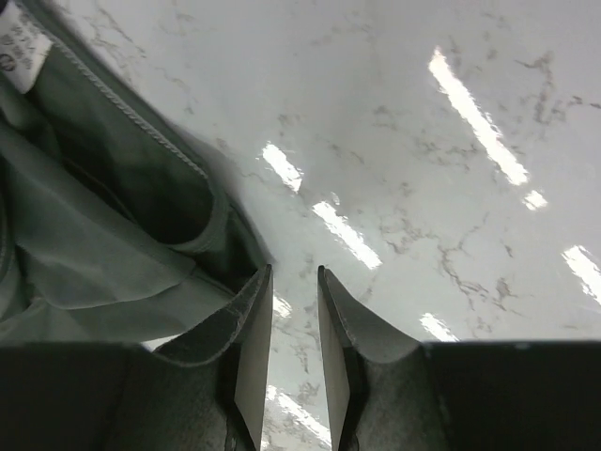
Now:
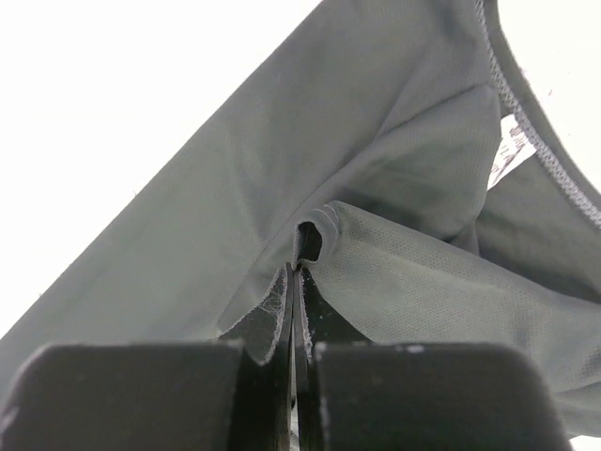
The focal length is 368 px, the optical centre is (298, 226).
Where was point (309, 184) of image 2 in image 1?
out of view
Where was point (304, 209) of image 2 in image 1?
out of view
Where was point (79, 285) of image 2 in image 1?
out of view
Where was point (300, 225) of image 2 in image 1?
out of view
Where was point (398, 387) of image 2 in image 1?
on the gripper
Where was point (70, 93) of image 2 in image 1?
out of view
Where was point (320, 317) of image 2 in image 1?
on the gripper
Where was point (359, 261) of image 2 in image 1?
out of view
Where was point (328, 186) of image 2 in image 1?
out of view
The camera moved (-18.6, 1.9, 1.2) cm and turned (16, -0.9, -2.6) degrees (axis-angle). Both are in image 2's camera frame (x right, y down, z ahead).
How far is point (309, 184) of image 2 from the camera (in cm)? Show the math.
In image 1: out of view, so can't triangulate
Depth by eye: about 19.0 cm
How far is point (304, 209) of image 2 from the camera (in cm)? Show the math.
In image 1: out of view, so can't triangulate
Depth by eye: about 18.6 cm
